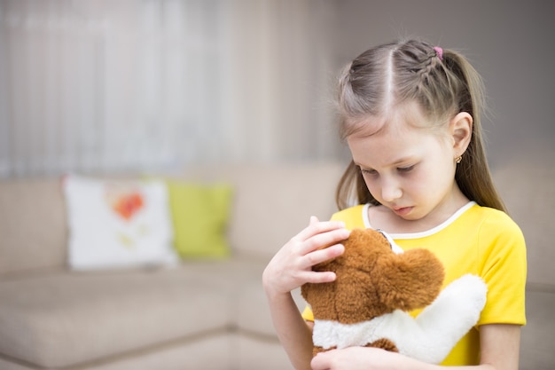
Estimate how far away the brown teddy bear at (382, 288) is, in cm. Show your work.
Endpoints: (301, 290), (487, 290)
Actual span ≈ 23.1 cm
Span in pixels = 487 - 301 = 186 px
Focal length ≈ 620 px
Distance = focal length · actual span / span in pixels = 620 · 23.1 / 186 = 77.0 cm
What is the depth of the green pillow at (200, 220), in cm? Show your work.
Endpoints: (199, 184), (199, 258)
Actual span ≈ 32.4 cm
Span in pixels = 258 - 184 = 74 px
Distance = focal length · actual span / span in pixels = 620 · 32.4 / 74 = 271.5 cm
